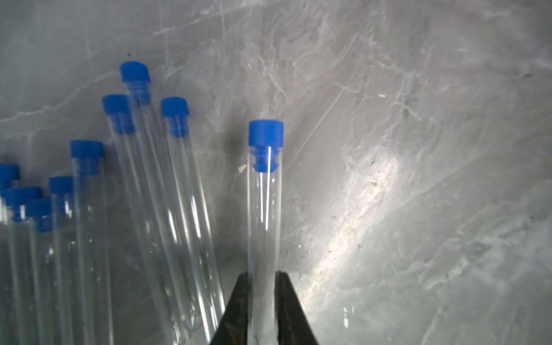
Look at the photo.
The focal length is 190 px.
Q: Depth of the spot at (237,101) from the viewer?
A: 4.9in.
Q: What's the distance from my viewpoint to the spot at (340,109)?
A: 4.8in.
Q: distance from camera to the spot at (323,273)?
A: 4.8in.
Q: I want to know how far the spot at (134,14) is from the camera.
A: 5.0in.
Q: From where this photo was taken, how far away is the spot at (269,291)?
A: 4.9in.
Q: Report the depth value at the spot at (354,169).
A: 4.8in.
